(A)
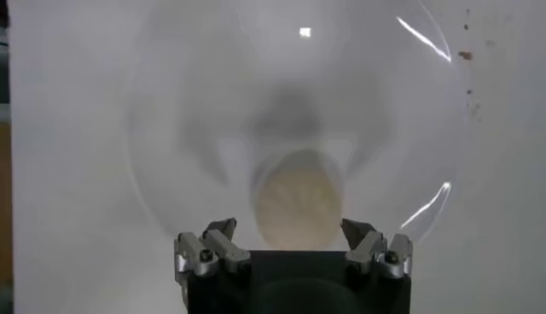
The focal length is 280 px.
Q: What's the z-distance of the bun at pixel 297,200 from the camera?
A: 27.3 centimeters
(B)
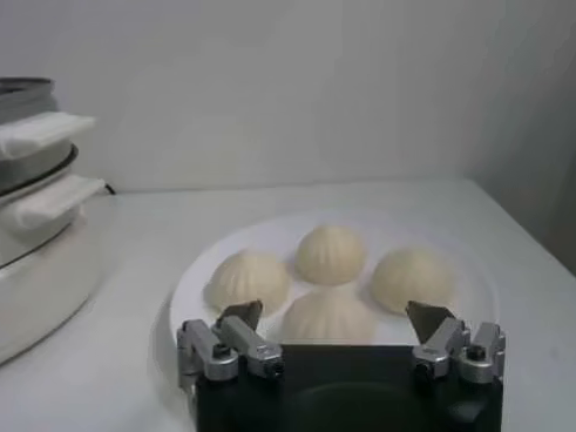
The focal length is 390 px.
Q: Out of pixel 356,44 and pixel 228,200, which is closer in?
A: pixel 356,44
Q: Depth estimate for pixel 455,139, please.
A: 61.0 centimeters
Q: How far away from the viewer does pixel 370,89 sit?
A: 58.8 centimeters
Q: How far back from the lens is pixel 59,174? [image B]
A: 37.6 centimeters
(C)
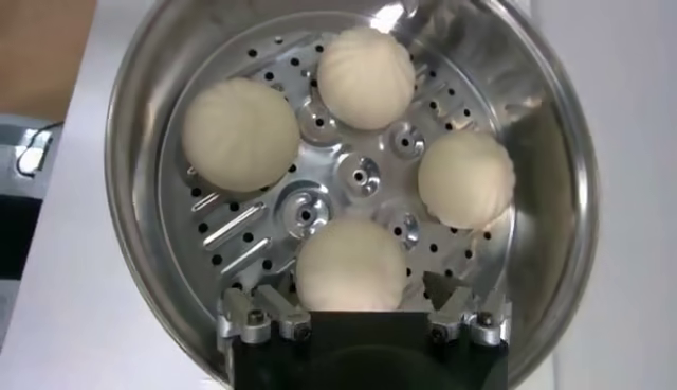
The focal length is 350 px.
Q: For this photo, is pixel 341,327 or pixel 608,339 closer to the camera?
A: pixel 341,327
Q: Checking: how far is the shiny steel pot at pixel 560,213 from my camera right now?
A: 23.4 centimeters
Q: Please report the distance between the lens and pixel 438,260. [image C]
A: 27.1 centimeters
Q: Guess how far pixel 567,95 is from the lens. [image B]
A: 56.4 centimeters
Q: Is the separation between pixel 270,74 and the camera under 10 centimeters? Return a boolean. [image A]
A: false
